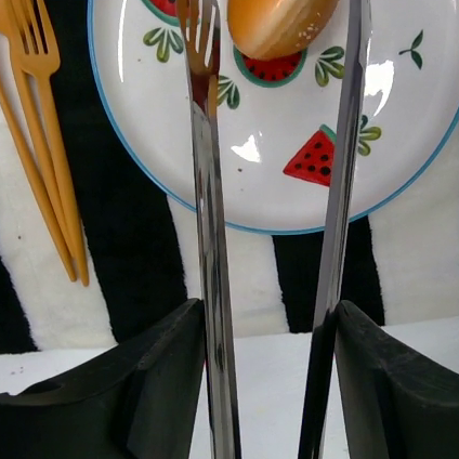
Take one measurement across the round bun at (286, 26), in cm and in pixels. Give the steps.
Actual size ≈ 4.7 cm
Edge pixels: (228, 26), (324, 26)
Size in pixels = 324 - 228 = 96 px
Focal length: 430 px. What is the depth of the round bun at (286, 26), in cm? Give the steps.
Distance = focal length * actual size / size in pixels = 430 * 4.7 / 96 = 21.1 cm
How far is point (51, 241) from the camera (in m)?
0.28
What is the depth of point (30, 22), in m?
0.23
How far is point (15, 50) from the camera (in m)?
0.24
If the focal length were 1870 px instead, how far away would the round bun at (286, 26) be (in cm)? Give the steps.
Distance = focal length * actual size / size in pixels = 1870 * 4.7 / 96 = 91.6 cm
